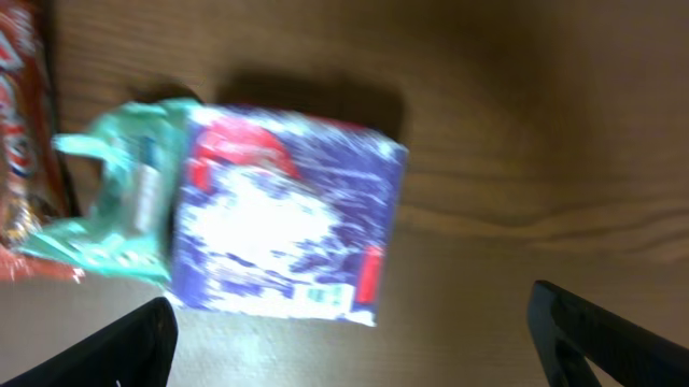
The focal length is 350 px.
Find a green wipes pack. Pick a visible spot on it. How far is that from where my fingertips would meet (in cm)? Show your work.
Where the fingertips would meet: at (340, 320), depth ≈ 9.5 cm
Green wipes pack: at (111, 242), depth ≈ 19.7 cm
Ahead = object depth − fingertip depth = 19.7 − 9.5 = 10.2 cm
Right of the fingertips ≈ -13.1 cm
Down from the fingertips ≈ -0.6 cm
Total distance = √(ahead² + right² + down²) = √(10.2² + (-13.1)² + (-0.6)²) = 16.6 cm
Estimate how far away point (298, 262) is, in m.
0.199
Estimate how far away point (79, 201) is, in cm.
23.8
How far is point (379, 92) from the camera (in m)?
0.252
